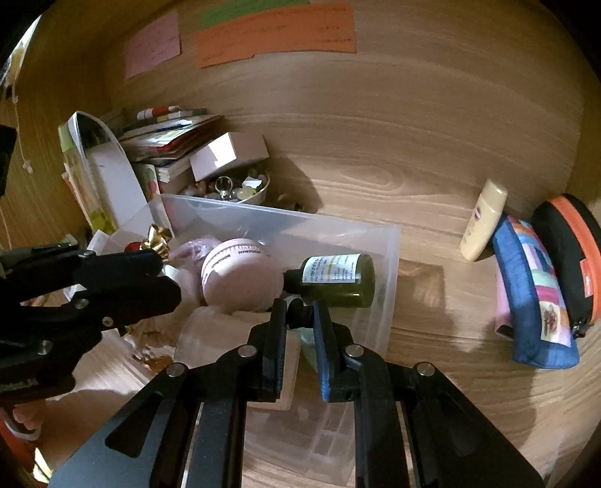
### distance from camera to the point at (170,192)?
Its depth is about 251mm.

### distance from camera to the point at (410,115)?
Its depth is about 199mm.

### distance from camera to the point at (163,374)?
Its depth is about 61mm.

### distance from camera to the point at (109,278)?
Its depth is about 73mm.

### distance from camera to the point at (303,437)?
Its depth is about 121mm.

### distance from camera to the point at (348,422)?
Its depth is about 127mm.

